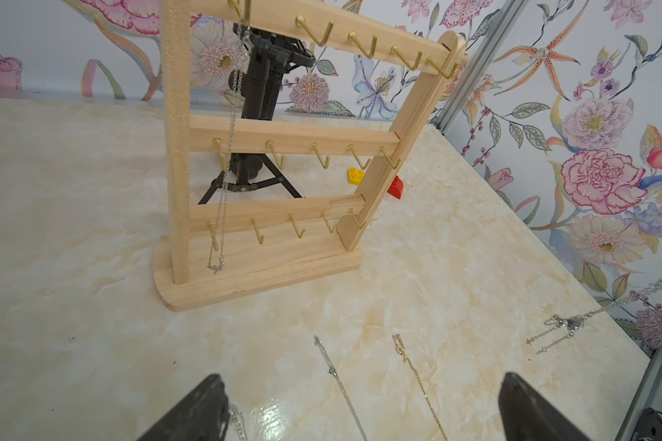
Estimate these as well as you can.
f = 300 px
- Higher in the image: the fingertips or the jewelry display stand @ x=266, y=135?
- the jewelry display stand @ x=266, y=135
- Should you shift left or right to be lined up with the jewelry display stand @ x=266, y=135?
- left
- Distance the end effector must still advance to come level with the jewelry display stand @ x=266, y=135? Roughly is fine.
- 7 inches
